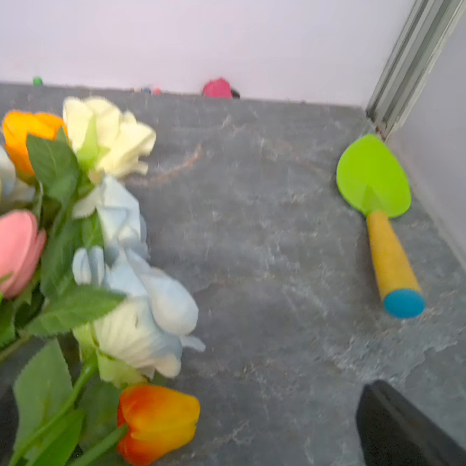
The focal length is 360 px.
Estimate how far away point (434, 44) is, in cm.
40.5
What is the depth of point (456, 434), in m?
0.215
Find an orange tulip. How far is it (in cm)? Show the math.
Position in the image: (157, 412)
Endpoints: (118, 421), (194, 433)
Size in pixels = √((194 - 118)² + (433 - 421)²) = 77 px
Real size ≈ 4.0 cm
Depth = focal length · real size / size in pixels = 360 · 4.0 / 77 = 18.7 cm
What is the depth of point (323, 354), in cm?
24.1
